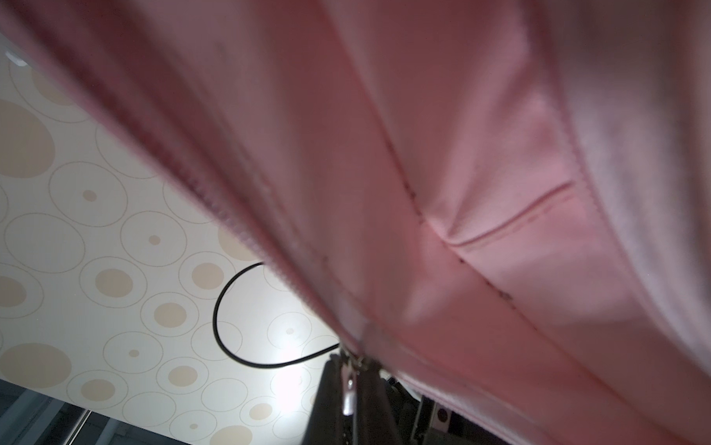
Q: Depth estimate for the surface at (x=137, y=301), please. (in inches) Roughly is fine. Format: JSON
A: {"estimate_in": 19}
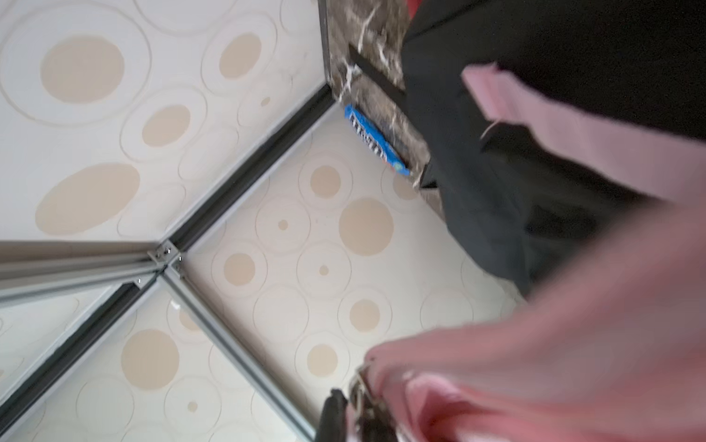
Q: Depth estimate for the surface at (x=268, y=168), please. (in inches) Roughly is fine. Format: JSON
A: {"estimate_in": 22}
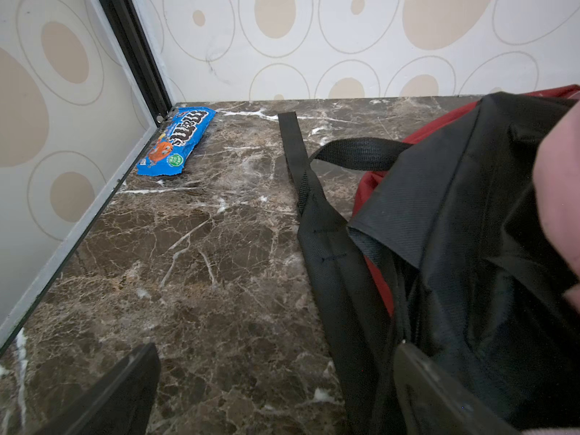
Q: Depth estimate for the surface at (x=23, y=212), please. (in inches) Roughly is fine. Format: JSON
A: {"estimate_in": 9}
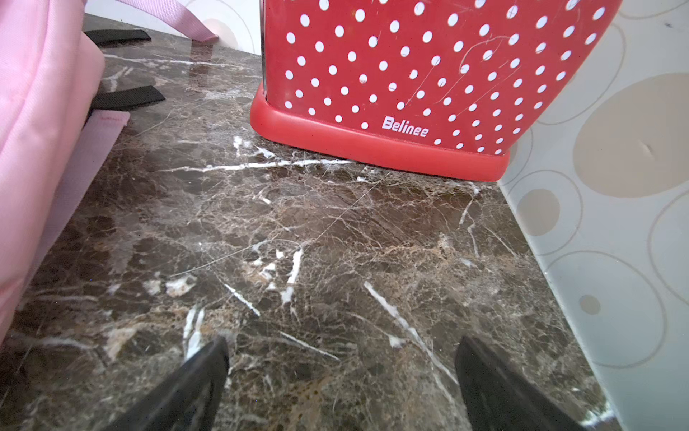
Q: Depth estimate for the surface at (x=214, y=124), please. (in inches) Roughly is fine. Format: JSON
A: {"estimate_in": 10}
